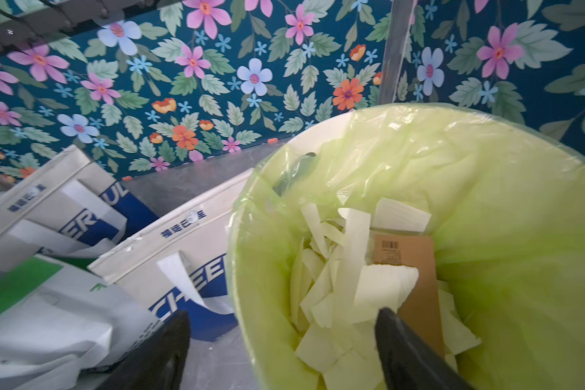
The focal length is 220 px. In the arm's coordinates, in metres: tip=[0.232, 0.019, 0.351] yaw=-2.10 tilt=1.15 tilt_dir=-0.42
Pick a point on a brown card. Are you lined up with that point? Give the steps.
Brown card: pixel (409, 261)
Going straight down, the gripper lands at: (315, 358)
Gap right in the picture ≈ 0.129 m
Gap up in the picture ≈ 0.101 m
Picture right, in the arm's axes = (cos(yaw), sin(yaw)) = (cos(-2.10), sin(-2.10)) = (-0.505, -0.863)
Picture up, in the arm's axes = (-sin(yaw), cos(yaw)) = (0.863, -0.505)
Move = gap right × picture right + gap up × picture up = 0.129 × (-0.505, -0.863) + 0.101 × (0.863, -0.505) = (0.022, -0.162) m
New position = tip + move = (0.232, 0.019) + (0.022, -0.162) = (0.254, -0.143) m
Length of the move = √(0.022² + (-0.162)²) = 0.163 m
Lined up (within 0.02 m)? 0.163 ≥ 0.02, so no
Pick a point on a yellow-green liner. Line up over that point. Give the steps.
Yellow-green liner: pixel (465, 178)
Going straight down, the gripper lands at: (315, 358)
Gap right in the picture ≈ 0.161 m
Gap up in the picture ≈ 0.125 m
Picture right, in the arm's axes = (cos(yaw), sin(yaw)) = (cos(-2.10), sin(-2.10)) = (-0.505, -0.863)
Picture up, in the arm's axes = (-sin(yaw), cos(yaw)) = (0.863, -0.505)
Move = gap right × picture right + gap up × picture up = 0.161 × (-0.505, -0.863) + 0.125 × (0.863, -0.505) = (0.027, -0.202) m
New position = tip + move = (0.232, 0.019) + (0.027, -0.202) = (0.259, -0.183) m
Length of the move = √(0.027² + (-0.202)²) = 0.204 m
Lined up before moving (within 0.02 m)? 0.204 ≥ 0.02, so no
